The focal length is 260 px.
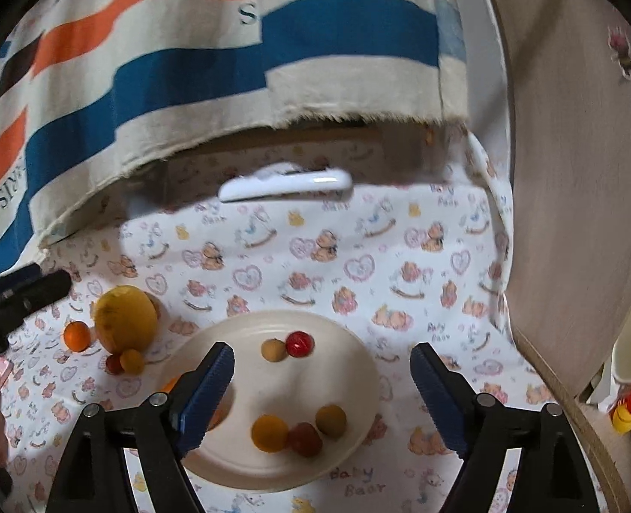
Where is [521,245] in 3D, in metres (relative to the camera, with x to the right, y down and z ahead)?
(0.244, -0.018, 0.242)

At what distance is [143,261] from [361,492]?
34.0 cm

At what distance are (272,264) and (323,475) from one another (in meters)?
0.224

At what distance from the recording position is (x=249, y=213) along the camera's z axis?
271 millimetres

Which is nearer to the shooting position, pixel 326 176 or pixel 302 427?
pixel 302 427

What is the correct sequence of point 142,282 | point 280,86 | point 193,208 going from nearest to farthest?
point 280,86, point 193,208, point 142,282

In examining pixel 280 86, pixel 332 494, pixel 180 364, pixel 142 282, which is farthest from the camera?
pixel 142 282

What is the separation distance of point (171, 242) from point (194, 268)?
43mm

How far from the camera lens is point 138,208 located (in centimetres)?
27.7

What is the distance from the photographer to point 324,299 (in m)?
0.314

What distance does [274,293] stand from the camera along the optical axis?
311mm

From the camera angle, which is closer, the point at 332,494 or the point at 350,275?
the point at 332,494

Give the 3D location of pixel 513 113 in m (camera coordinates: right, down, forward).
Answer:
(0.240, -0.183, 0.219)

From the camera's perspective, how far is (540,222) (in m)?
0.209

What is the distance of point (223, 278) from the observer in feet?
0.996

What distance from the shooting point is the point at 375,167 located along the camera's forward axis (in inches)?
13.95

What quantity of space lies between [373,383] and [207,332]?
177 millimetres

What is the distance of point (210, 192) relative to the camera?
337 millimetres

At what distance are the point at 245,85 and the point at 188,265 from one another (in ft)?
0.748

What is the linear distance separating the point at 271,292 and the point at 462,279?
0.239 meters

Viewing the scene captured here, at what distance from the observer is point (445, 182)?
0.935ft

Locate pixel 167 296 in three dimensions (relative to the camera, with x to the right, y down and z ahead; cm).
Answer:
(-19.9, 5.1, 31.2)

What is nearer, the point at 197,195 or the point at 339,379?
the point at 339,379
